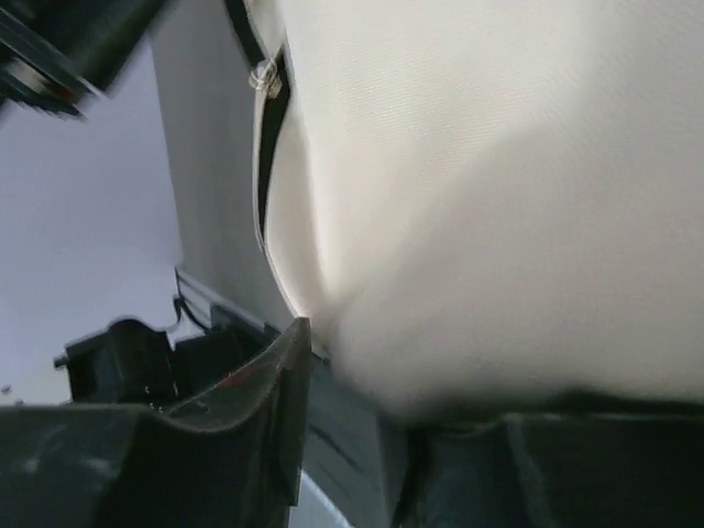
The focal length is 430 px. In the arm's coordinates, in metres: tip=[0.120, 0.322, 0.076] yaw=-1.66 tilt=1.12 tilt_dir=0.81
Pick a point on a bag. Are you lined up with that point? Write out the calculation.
Bag: at (429, 272)
Spot straight below the gripper: (350, 323)
Gap right in the image ≈ 0.033 m
Gap up in the image ≈ 0.026 m
Image right, in the arm's axes = (cos(yaw), sin(yaw)) = (cos(-1.66), sin(-1.66)) = (-0.089, -0.996)
Image up, in the arm's axes = (-sin(yaw), cos(yaw)) = (0.996, -0.089)
Move = gap right × image right + gap up × image up = 0.033 × (-0.089, -0.996) + 0.026 × (0.996, -0.089) = (0.023, -0.035) m
New position = tip + move = (0.120, 0.322) + (0.023, -0.035) = (0.143, 0.287) m
Distance to move = √(0.023² + (-0.035)²) = 0.042 m
Lined up (within 0.02 m)? 0.042 ≥ 0.02, so no
